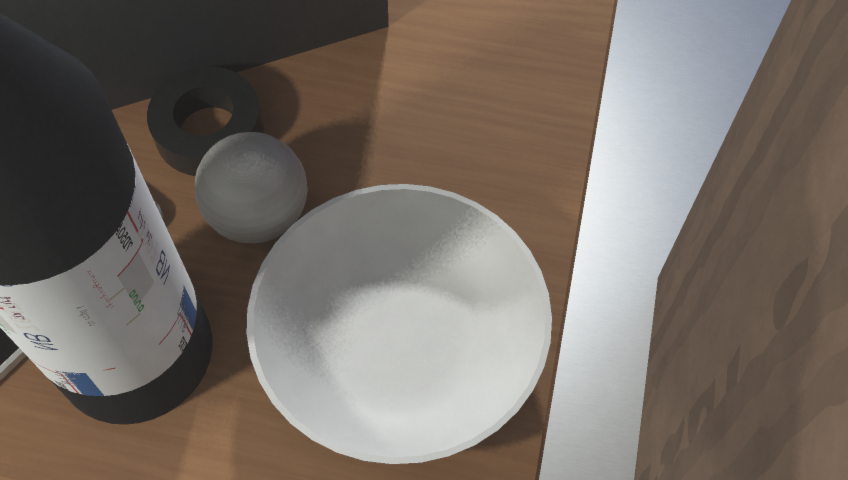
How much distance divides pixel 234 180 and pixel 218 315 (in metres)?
0.071

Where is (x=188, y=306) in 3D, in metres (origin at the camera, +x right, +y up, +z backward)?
(-0.103, -0.029, -0.432)

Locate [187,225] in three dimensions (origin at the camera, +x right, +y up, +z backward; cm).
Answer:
(-12.4, 0.8, -51.5)

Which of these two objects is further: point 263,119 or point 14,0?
point 263,119

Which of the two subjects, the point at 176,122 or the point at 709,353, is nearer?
the point at 176,122

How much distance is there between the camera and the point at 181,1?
502 mm

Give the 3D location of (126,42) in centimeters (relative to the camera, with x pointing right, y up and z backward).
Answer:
(-15.4, 10.3, -51.1)

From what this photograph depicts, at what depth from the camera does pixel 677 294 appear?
117.5 centimetres

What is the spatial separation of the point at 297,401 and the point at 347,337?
0.045 metres

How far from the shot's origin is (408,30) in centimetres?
57.8

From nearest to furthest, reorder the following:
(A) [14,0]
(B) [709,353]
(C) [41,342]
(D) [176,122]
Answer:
(C) [41,342] → (A) [14,0] → (D) [176,122] → (B) [709,353]

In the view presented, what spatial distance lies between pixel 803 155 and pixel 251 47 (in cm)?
42.5

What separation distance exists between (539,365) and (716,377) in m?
0.485

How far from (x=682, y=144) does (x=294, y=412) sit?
45.00 inches

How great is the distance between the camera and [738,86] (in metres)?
1.523

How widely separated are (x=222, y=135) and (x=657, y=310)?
2.969 feet

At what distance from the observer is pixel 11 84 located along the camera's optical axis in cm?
28.4

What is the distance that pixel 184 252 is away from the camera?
0.507m

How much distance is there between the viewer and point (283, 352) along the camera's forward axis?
46.6 centimetres

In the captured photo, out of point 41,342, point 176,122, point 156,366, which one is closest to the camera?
point 41,342

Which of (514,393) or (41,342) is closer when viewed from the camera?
(41,342)

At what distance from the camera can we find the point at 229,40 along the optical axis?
0.539 metres

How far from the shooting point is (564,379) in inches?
50.89
